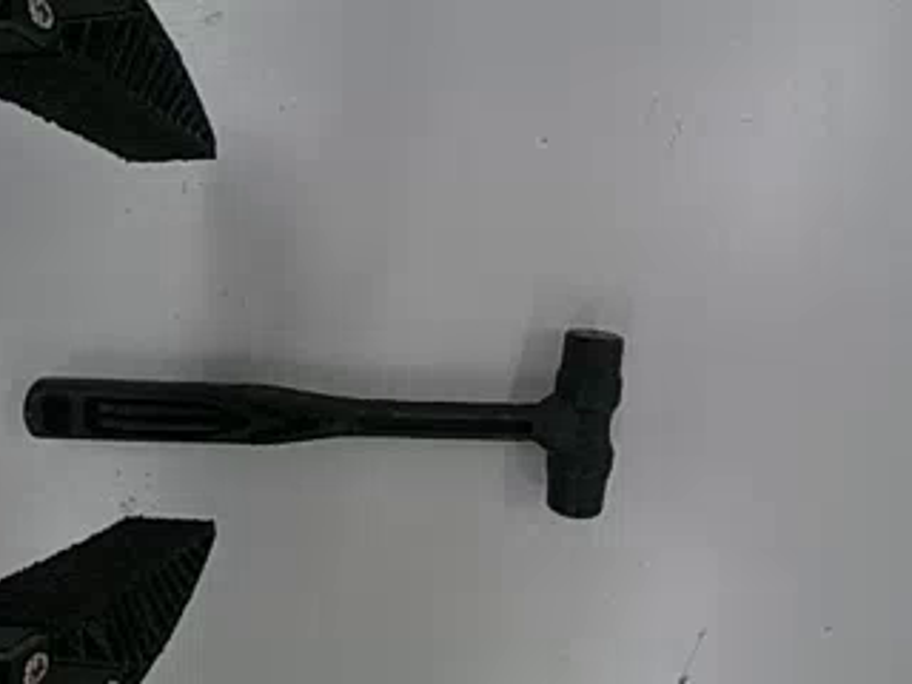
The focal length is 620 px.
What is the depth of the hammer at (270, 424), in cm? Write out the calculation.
Physical size ≈ 20.0 cm
Opposite edges: (27, 424), (608, 424)
Size in the image = 608 - 27 = 581 px
Distance from the camera = focal length × physical size / size in the image = 620 × 20.0 / 581 = 21.3 cm
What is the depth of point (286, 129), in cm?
20.9
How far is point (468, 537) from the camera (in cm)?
25.1
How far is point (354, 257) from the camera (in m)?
0.221
